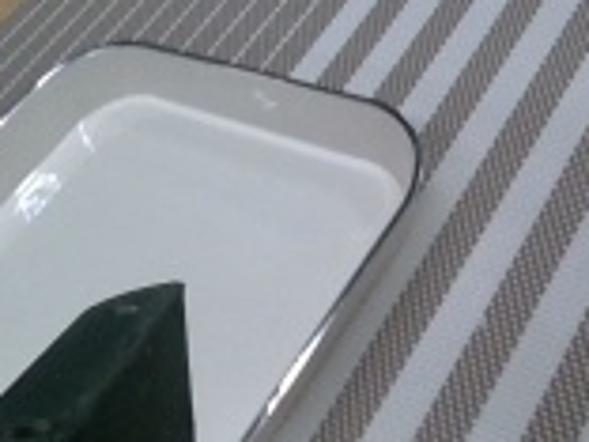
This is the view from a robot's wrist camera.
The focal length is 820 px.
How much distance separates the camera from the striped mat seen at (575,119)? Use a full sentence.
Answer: Measured from the camera, the striped mat seen at (575,119) is 22.3 centimetres away.
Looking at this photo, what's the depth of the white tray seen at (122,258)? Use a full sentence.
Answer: From where the picture was taken, the white tray seen at (122,258) is about 25.1 centimetres away.
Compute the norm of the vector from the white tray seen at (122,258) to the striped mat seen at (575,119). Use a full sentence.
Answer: The distance of the white tray seen at (122,258) from the striped mat seen at (575,119) is about 13.7 centimetres.
